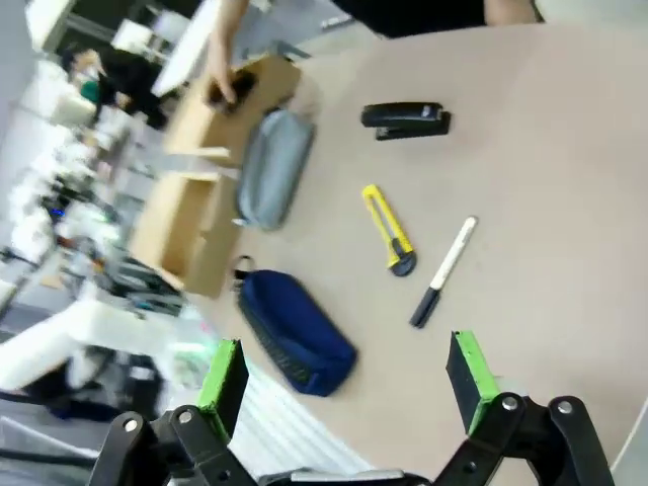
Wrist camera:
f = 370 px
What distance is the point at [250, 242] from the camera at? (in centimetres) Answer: 70.1cm
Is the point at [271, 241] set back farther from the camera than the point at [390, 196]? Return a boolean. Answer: true
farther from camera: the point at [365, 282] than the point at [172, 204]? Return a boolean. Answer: false
